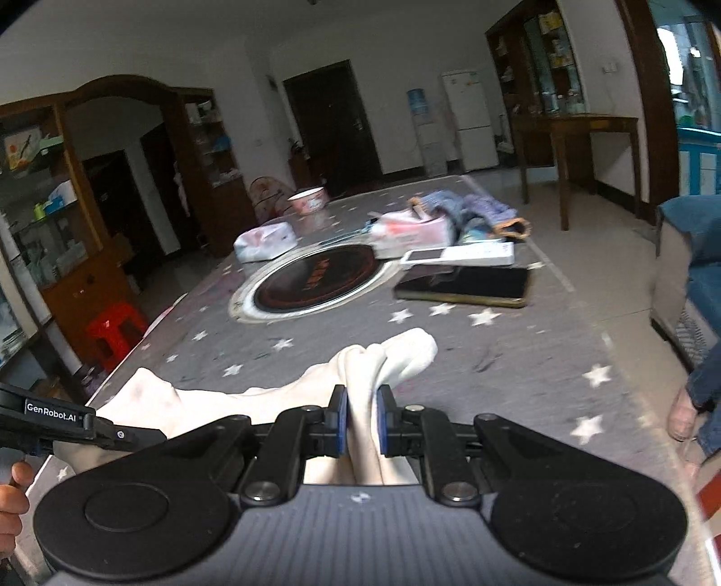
The direct distance between the pink bowl at (309, 201) and the garment at (361, 374) works out to 3.0 feet.
As for the soft tissue pack at (266, 241) and the garment at (361, 374), the farther away is the soft tissue pack.
The camera is separated from the round black cooktop at (316, 282) by 1.7 feet.
Measured from the camera, the wooden side table at (562, 167) sits behind the white remote at (478, 255) by 4.3 feet.
The z-distance from the camera to the white fridge at (469, 120) is 12.1 feet.
The depth of the pink bowl at (309, 201) is 3.2 feet.
A straight line from the wooden side table at (562, 167) to the white remote at (478, 255) would be 6.4 feet long.
